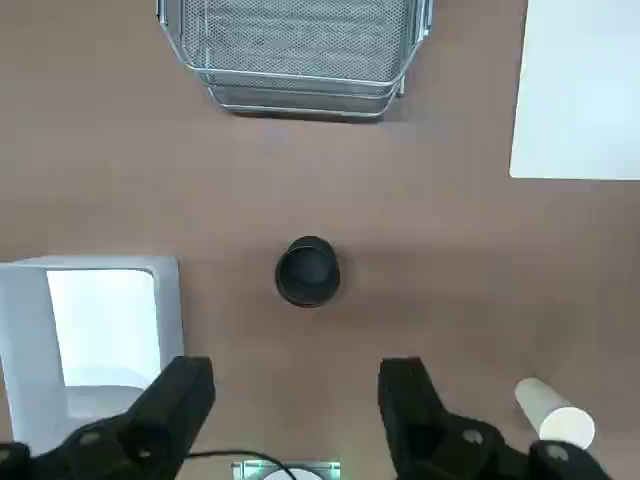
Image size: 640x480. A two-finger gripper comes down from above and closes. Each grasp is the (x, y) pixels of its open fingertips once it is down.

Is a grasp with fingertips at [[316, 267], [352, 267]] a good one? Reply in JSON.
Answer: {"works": true}

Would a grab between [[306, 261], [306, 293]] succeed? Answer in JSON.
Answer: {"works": false, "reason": "finger_hits_object"}

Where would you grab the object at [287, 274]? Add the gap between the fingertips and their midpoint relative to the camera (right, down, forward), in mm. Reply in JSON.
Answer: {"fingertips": [[322, 276], [345, 281]], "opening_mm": 34, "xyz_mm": [16, 51, 567]}

